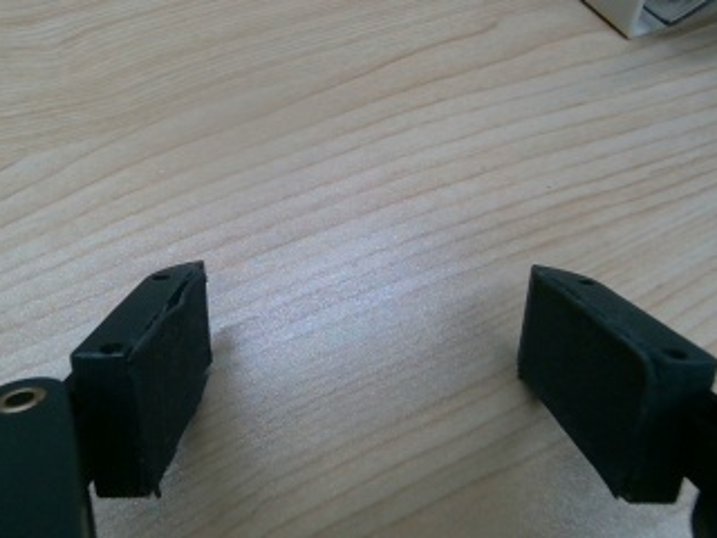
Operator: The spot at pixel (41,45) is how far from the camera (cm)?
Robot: 14.9
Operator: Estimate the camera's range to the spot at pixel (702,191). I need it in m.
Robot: 0.138
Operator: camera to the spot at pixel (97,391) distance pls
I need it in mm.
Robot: 64
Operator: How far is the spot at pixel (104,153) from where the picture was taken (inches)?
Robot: 5.1
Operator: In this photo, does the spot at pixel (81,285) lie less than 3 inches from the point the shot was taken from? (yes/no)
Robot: no
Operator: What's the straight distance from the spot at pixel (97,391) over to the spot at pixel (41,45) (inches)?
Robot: 5.5
